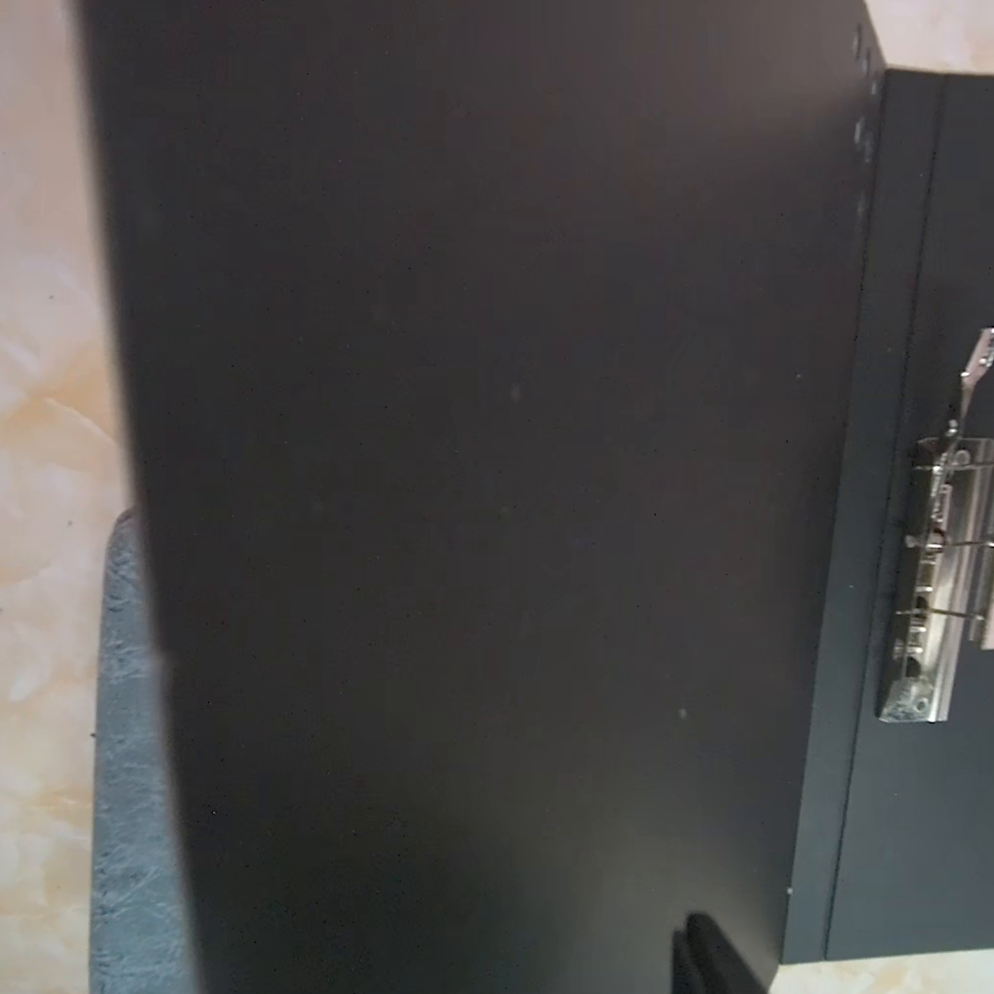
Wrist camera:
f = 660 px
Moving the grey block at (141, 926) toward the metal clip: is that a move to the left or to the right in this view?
right
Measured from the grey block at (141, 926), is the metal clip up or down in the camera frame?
up
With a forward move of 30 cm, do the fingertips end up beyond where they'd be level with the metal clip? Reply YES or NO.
YES.
